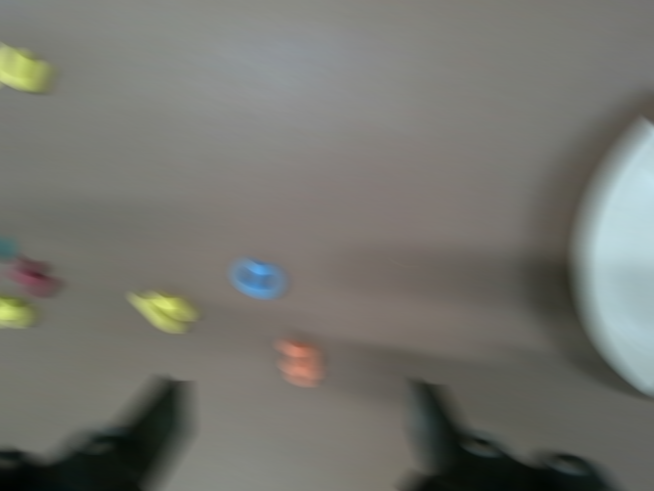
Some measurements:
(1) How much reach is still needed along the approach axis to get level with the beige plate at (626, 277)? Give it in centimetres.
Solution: 7.1 centimetres
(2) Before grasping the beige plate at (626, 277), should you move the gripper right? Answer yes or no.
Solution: yes
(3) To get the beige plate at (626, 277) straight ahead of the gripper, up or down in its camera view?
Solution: up
